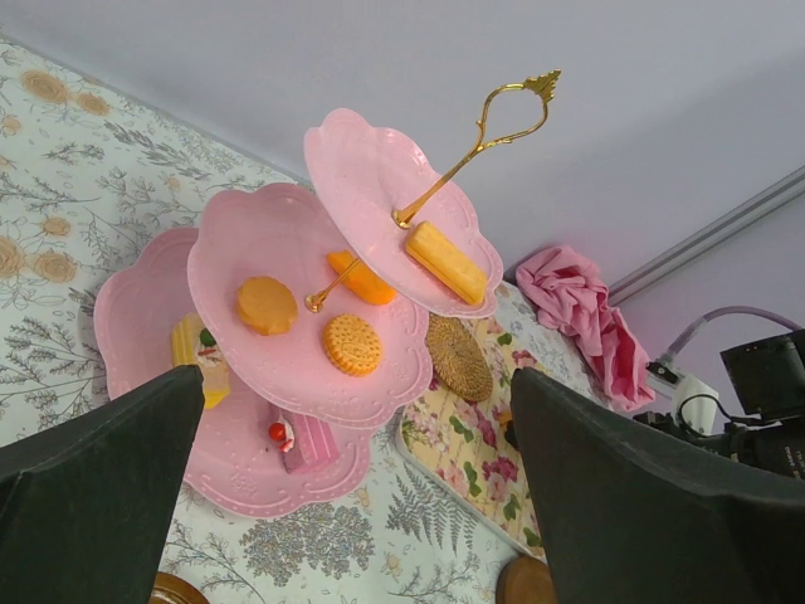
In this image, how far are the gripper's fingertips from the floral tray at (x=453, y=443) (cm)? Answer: 44.9 centimetres
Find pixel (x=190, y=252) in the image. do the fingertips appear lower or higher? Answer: lower
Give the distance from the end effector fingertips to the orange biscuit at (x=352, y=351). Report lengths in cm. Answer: 23.1 centimetres
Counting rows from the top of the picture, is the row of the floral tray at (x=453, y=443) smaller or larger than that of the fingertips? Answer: larger
